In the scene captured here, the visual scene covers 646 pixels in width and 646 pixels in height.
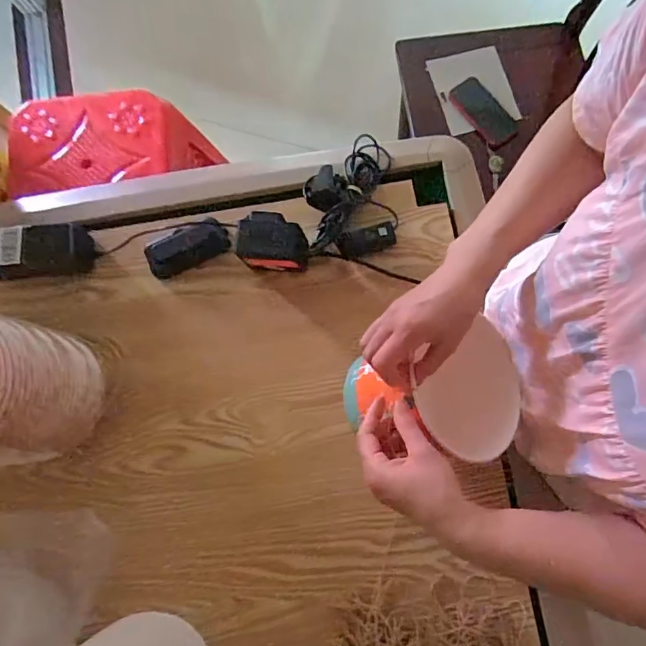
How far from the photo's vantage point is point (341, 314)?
652mm

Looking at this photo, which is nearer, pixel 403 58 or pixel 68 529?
pixel 68 529

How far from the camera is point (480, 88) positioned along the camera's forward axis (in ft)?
3.43

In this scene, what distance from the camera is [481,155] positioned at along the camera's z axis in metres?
1.02

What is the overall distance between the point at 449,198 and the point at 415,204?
50mm

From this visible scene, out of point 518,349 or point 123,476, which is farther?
point 123,476

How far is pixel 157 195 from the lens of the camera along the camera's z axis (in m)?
0.73

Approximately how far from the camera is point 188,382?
2.169 ft

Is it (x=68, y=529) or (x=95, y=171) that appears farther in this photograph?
(x=95, y=171)

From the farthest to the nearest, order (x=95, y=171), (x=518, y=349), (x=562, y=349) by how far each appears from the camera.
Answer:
1. (x=95, y=171)
2. (x=518, y=349)
3. (x=562, y=349)

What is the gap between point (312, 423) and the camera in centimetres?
62.3

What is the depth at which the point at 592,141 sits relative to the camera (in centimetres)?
34.3

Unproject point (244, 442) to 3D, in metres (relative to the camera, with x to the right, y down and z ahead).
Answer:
(-0.094, 0.152, 0.629)

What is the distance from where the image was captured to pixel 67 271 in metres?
0.71

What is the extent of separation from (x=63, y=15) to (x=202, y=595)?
1.99 m

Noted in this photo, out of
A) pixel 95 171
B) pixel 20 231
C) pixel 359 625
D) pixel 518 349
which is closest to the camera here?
pixel 518 349

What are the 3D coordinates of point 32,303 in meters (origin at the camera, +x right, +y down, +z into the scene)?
(-0.373, -0.023, 0.717)

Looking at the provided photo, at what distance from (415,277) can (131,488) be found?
1.469 ft

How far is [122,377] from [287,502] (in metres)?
0.27

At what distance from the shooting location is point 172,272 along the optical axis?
69.4 cm

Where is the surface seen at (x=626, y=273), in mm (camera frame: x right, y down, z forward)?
(196, -32, 284)

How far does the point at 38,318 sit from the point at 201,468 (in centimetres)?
29.8

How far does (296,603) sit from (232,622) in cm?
8.1
